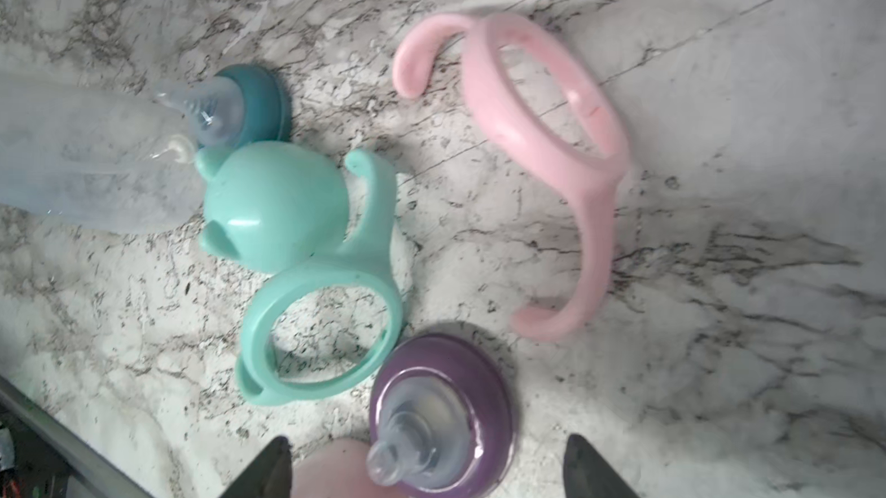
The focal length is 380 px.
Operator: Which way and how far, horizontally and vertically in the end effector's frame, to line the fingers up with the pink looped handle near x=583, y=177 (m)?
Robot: 0.045 m to the right, 0.055 m up.
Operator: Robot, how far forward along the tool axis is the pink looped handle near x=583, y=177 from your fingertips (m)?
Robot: 0.047 m.
